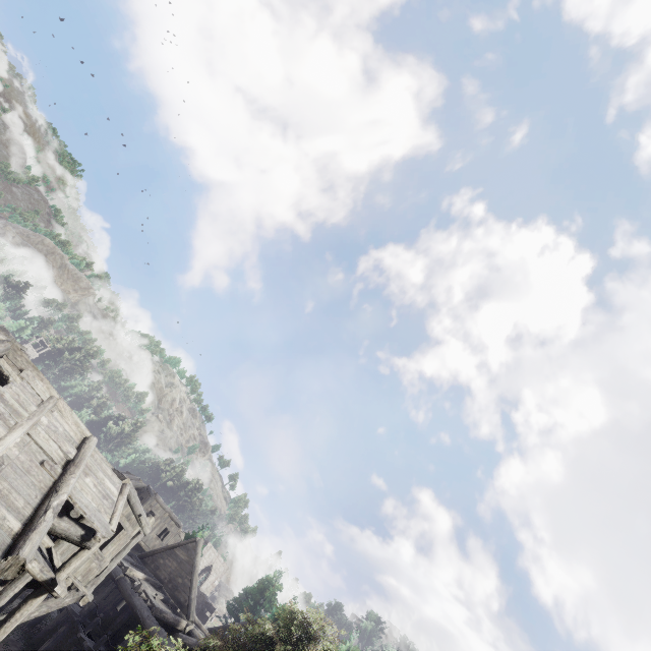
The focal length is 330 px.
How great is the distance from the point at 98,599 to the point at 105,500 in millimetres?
11174

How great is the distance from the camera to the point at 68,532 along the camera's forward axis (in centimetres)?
1043

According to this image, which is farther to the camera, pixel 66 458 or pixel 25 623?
pixel 25 623

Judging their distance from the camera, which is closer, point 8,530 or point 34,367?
point 8,530

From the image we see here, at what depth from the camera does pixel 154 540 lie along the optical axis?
2959cm

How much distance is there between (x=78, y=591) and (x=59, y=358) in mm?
73405

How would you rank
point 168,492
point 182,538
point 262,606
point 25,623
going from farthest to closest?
point 168,492, point 262,606, point 182,538, point 25,623

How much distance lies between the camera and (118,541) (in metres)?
13.4

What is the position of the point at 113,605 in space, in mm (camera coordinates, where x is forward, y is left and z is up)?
(19531, 12726, -16815)

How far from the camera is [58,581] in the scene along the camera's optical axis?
1006 centimetres

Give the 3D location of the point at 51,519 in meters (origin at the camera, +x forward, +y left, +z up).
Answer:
(8.80, 7.42, -5.24)

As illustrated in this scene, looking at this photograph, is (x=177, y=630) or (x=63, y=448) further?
(x=177, y=630)

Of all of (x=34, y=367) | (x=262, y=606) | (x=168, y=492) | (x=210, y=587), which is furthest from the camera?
(x=168, y=492)

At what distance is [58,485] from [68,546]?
175 inches

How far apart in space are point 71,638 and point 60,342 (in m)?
78.7

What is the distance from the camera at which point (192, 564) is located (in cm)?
2059

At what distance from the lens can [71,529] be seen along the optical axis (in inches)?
413

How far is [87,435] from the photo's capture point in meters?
12.9

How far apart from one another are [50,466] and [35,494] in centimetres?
121

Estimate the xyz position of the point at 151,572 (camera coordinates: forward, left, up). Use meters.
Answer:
(21.48, 11.51, -16.28)

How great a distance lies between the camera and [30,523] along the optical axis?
839 cm

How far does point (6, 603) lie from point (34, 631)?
46.1 ft

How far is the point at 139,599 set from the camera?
17016mm
